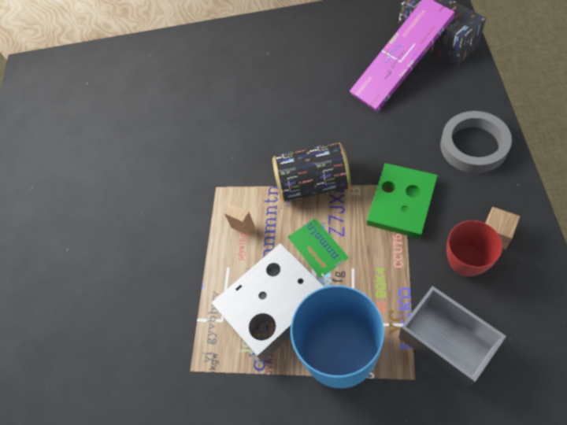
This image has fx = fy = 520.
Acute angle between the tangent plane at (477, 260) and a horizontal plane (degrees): 0
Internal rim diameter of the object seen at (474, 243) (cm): 6.7
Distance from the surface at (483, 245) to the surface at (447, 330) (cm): 13.4
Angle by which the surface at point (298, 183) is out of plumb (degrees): 37
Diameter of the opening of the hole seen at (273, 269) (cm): 2.2
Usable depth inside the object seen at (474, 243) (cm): 5.8
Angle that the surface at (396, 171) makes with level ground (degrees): 0
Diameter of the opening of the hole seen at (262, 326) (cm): 3.8
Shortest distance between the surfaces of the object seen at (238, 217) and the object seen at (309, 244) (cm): 5.6
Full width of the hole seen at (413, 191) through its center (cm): 2.2
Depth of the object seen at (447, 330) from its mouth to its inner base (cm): 5.1
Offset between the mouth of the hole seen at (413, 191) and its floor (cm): 0.9
